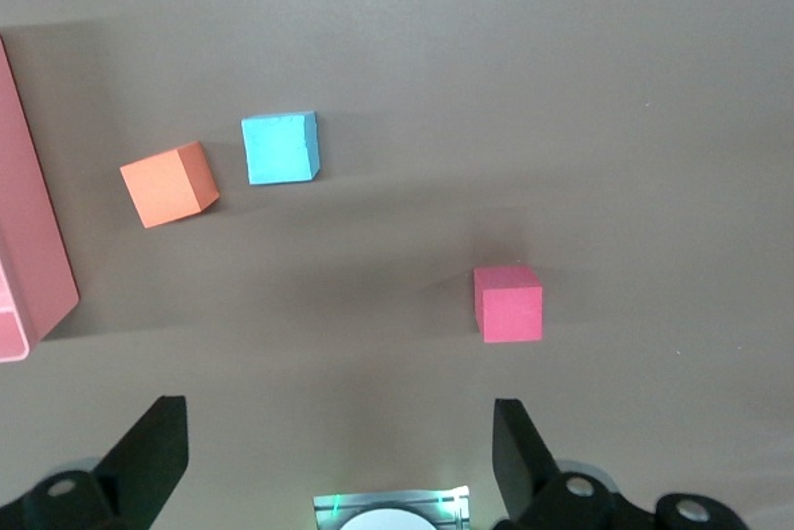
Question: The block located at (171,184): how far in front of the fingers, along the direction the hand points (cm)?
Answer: 32.8 cm

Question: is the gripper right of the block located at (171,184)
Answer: yes

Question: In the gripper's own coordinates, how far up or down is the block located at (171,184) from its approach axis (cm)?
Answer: up: 6.1 cm

